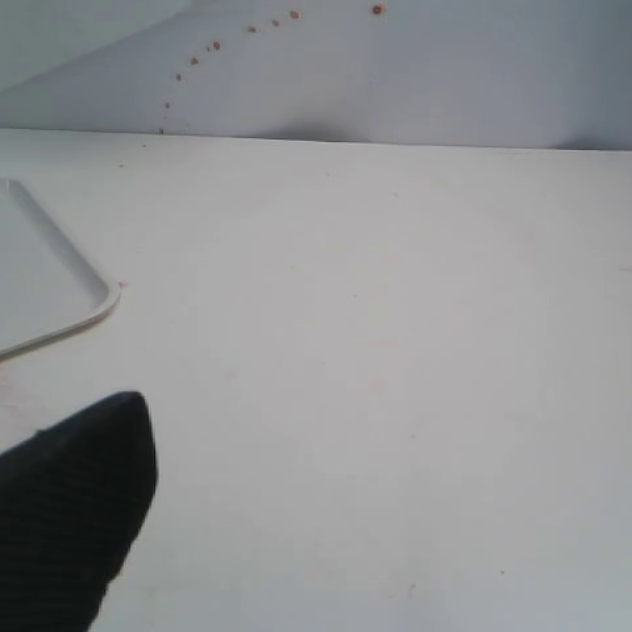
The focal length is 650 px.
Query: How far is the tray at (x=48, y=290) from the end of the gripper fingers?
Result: 41.5 centimetres
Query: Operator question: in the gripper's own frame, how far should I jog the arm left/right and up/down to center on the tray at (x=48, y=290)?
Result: left by 24.6 centimetres, down by 8.4 centimetres
